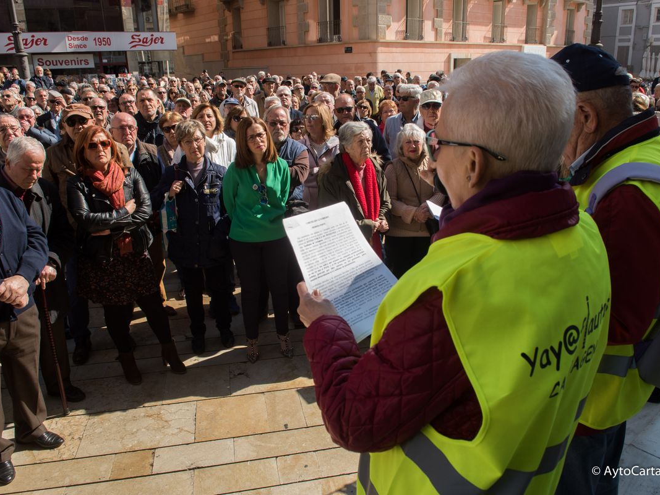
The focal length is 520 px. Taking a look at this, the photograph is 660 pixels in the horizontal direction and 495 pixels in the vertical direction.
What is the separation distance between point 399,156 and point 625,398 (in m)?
3.04

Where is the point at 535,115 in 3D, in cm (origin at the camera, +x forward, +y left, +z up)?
(103, -41, 26)

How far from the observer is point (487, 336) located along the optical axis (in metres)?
0.99

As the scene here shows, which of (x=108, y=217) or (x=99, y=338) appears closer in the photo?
(x=108, y=217)

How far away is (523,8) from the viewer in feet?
91.5

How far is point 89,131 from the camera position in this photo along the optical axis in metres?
3.48

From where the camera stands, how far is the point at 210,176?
4.11m

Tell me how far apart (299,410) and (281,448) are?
39 centimetres

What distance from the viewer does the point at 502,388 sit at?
0.98 m

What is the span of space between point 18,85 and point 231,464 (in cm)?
1387

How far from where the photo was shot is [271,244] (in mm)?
4017

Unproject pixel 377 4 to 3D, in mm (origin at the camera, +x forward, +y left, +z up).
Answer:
(21793, -2009, 10262)

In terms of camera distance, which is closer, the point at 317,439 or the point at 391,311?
the point at 391,311

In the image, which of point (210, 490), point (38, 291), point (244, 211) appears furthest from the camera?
point (244, 211)

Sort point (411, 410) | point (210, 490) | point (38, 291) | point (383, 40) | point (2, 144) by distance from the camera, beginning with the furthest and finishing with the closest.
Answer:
1. point (383, 40)
2. point (2, 144)
3. point (38, 291)
4. point (210, 490)
5. point (411, 410)

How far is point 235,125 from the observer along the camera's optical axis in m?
5.92

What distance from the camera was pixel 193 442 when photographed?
3.10 m

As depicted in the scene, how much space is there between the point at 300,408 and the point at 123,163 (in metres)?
2.11

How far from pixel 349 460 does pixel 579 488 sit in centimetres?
146

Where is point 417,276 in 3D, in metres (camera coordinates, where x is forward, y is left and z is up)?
(1.05, -0.18, -0.06)

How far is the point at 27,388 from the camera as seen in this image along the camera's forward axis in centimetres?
301

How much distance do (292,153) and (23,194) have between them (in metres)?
2.09

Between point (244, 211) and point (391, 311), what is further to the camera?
point (244, 211)
